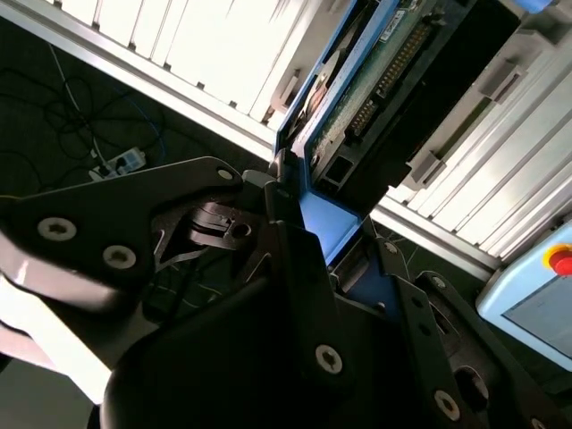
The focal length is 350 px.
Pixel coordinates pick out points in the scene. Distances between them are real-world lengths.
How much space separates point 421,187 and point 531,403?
1.096ft

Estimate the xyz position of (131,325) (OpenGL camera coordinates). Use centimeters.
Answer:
(-3.0, -2.2, -6.9)

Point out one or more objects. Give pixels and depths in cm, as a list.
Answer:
- disk (375,71): 12.1 cm
- red button (562,263): 40.7 cm

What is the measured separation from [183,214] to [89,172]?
144.9 centimetres

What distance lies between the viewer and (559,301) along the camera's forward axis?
1.516ft

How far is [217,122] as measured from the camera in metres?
0.404

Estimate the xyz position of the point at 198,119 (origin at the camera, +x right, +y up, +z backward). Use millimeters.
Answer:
(-98, 107, -403)

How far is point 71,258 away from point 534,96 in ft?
1.475

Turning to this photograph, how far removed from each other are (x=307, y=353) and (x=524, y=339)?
57.9 cm

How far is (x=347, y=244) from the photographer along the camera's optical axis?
0.137m

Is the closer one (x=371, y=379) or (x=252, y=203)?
(x=371, y=379)

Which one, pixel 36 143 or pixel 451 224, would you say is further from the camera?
pixel 36 143

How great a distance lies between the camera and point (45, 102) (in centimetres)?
123.0

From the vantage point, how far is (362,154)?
4.77 inches

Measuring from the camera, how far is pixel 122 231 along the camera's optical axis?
0.244 feet

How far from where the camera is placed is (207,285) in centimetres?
159.3

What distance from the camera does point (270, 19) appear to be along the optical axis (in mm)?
349

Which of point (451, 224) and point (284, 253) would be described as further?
point (451, 224)
